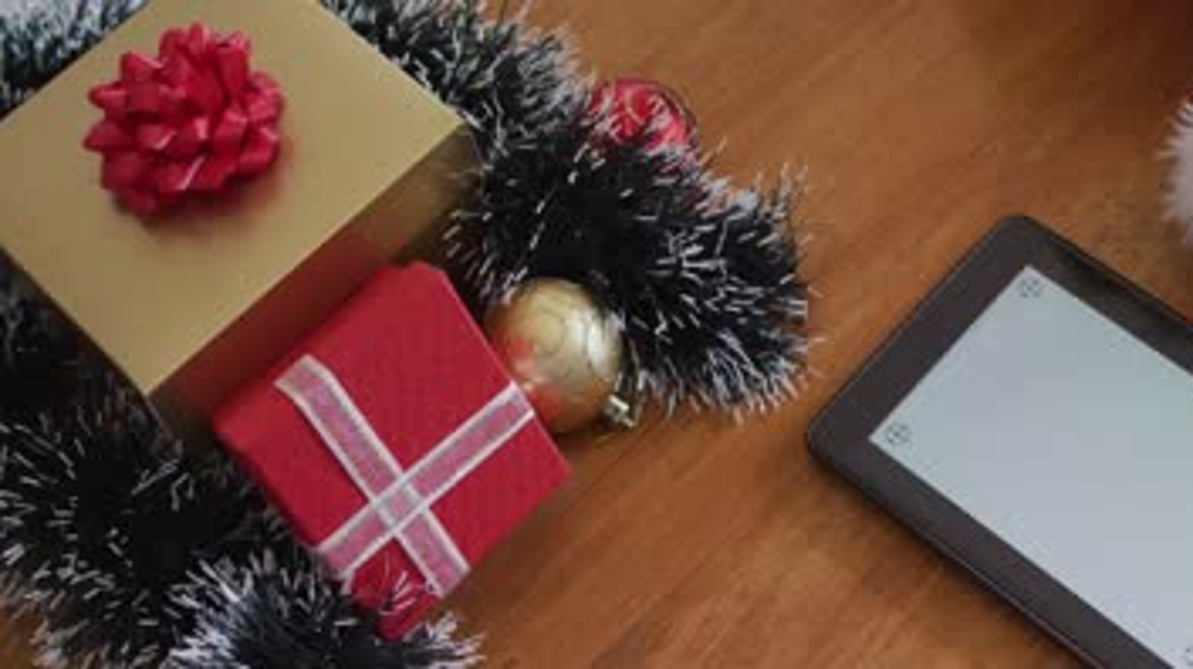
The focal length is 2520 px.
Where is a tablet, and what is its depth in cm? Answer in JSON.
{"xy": [1120, 481], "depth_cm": 87.3}
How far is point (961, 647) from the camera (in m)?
0.865
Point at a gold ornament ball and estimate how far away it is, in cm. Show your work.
Position in the image: (559, 353)
Edges: (525, 285), (593, 420)
Size in pixels = √((593 - 525)² + (420 - 285)²) = 151 px
Real size ≈ 5.3 cm
Distance = focal length · real size / size in pixels = 2520 · 5.3 / 151 = 88.5 cm
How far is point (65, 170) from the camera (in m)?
0.852
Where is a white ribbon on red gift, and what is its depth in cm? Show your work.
Position in the image: (393, 481)
Edges: (282, 376), (468, 559)
Size in pixels = √((468 - 282)² + (559 - 376)²) = 261 px
Real size ≈ 8.7 cm
Distance = focal length · real size / size in pixels = 2520 · 8.7 / 261 = 84.0 cm
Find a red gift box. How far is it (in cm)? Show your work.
Position in the image: (397, 444)
Edges: (356, 295), (437, 599)
Size in pixels = √((437 - 356)² + (599 - 295)²) = 315 px
Real size ≈ 10.6 cm
Distance = focal length · real size / size in pixels = 2520 · 10.6 / 315 = 84.8 cm
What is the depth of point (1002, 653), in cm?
86.3
